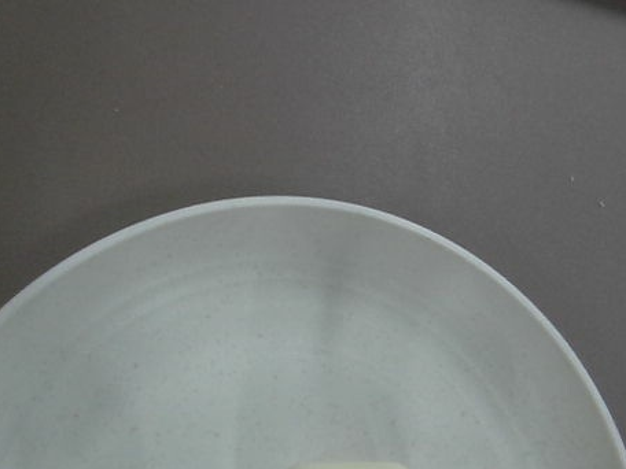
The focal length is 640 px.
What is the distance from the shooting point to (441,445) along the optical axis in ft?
0.628

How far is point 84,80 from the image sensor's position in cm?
21.0

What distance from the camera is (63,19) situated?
215 millimetres

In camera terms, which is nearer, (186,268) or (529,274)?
(186,268)

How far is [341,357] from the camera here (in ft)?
0.636

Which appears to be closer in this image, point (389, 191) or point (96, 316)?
point (96, 316)

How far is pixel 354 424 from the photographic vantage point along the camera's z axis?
190 millimetres

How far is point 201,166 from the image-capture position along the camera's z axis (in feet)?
0.685

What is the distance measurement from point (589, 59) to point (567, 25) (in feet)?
0.056

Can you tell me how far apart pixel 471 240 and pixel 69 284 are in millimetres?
131

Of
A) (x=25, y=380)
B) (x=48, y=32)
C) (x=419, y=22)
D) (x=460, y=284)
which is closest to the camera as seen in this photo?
(x=25, y=380)

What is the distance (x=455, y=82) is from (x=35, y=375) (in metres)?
0.173

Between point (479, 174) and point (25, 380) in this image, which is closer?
point (25, 380)

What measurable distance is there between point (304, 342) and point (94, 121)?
97mm

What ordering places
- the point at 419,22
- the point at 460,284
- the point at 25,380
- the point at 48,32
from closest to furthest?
the point at 25,380 < the point at 460,284 < the point at 48,32 < the point at 419,22

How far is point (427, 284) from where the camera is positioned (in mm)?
190

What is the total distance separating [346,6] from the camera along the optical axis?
241 millimetres

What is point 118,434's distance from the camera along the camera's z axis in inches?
6.87

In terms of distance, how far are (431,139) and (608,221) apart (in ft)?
0.241

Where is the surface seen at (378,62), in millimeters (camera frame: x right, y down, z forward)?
(24, -63, 236)

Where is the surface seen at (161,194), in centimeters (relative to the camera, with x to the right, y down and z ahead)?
(-4.8, -1.3, 20.3)

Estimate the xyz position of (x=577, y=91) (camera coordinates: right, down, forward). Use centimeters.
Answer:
(10.4, -5.7, 25.2)
